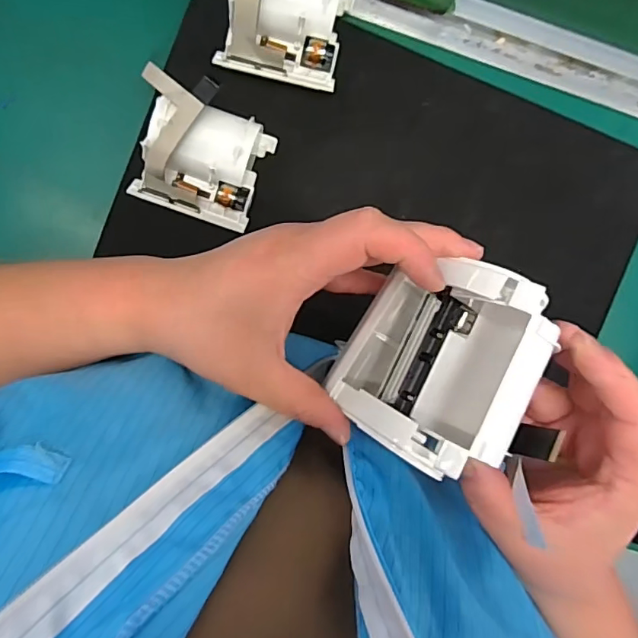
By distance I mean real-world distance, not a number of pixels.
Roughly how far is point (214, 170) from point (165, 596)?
22.8 centimetres

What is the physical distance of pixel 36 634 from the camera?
5.67 inches

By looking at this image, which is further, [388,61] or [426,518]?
[388,61]

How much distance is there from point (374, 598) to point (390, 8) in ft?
1.165

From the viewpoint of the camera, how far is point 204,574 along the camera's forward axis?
0.561 ft

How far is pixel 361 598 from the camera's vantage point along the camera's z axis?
193mm

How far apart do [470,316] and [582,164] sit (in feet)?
0.637

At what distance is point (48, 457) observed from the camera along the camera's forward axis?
179 millimetres

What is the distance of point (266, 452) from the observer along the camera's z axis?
0.708 ft

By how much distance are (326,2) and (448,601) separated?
31.8cm

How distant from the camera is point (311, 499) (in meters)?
0.215

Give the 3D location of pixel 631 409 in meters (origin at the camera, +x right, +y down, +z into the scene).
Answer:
(0.123, 0.036, 0.210)

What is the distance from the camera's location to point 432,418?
9.55 inches

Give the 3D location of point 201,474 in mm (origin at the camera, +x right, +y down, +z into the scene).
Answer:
(-48, 63, 197)

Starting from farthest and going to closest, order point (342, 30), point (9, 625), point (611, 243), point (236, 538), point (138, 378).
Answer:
point (611, 243) → point (342, 30) → point (138, 378) → point (236, 538) → point (9, 625)

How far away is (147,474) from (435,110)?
0.294 m

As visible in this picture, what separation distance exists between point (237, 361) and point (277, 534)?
0.237 feet

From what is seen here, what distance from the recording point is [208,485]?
195 millimetres

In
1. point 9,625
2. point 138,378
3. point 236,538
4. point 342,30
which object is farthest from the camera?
point 342,30

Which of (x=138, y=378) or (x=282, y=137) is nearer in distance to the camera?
(x=138, y=378)

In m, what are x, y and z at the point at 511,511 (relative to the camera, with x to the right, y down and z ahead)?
(0.083, 0.084, 0.227)

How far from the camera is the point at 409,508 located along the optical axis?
0.241 m

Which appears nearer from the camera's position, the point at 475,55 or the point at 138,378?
the point at 138,378
